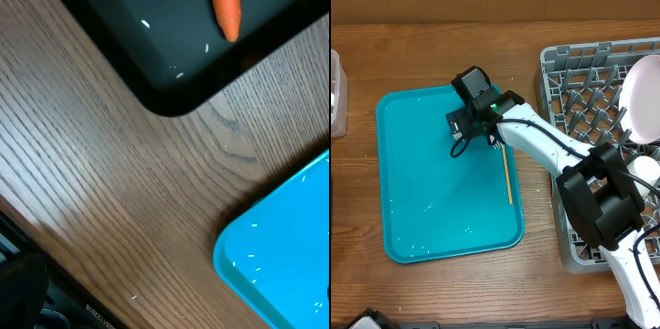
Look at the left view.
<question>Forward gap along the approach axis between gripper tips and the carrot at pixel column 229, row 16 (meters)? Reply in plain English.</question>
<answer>Looking down the gripper's axis, the fingertips are behind the carrot at pixel column 229, row 16 by 0.144 meters.</answer>
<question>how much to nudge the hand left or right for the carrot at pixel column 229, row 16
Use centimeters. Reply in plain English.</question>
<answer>The arm's lateral step to align the jaws with the carrot at pixel column 229, row 16 is 2.6 centimeters right.</answer>
